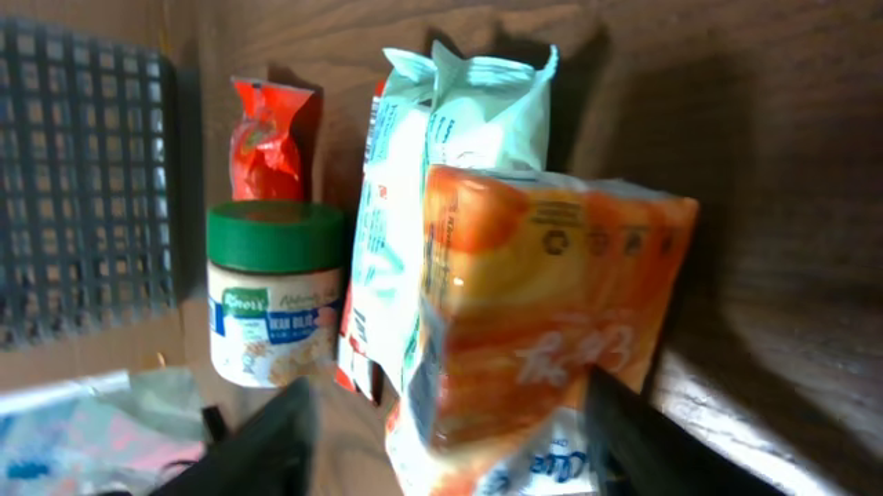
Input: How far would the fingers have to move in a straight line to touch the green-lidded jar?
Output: about 5.3 inches
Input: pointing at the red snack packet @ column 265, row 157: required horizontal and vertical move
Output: 4.0 inches to the left and 0.4 inches up
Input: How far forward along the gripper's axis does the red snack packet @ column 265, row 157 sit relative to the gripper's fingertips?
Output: about 7.4 inches
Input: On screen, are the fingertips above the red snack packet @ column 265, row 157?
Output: no
